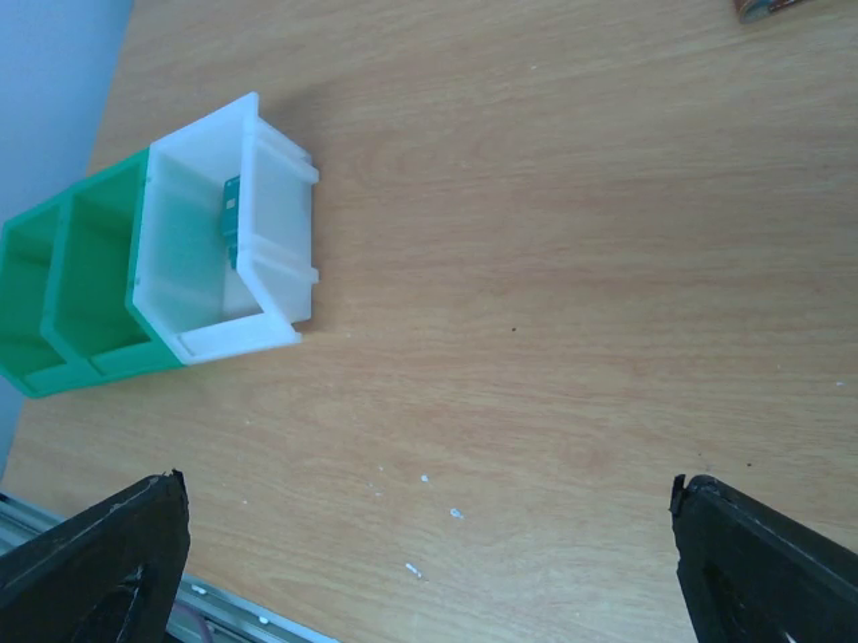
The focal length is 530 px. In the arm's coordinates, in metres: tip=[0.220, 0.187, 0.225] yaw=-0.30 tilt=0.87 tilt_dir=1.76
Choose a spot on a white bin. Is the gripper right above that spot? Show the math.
White bin: at (212, 311)
Where the gripper would land: (630, 483)
Error right in the picture ≈ -0.321 m
Error up in the picture ≈ 0.137 m
Picture right, in the arm's axes = (cos(yaw), sin(yaw)) = (cos(-0.30), sin(-0.30)) = (0.955, -0.296)
Picture up, in the arm's axes = (-sin(yaw), cos(yaw)) = (0.296, 0.955)
Move = error right · picture right + error up · picture up = -0.321 · (0.955, -0.296) + 0.137 · (0.296, 0.955) = (-0.266, 0.226) m
New position = tip + move = (0.220, 0.187) + (-0.266, 0.226) = (-0.046, 0.413) m
Length of the move = √((-0.266)² + 0.226²) = 0.349 m
Lined up (within 0.02 m)? 0.349 ≥ 0.02, so no
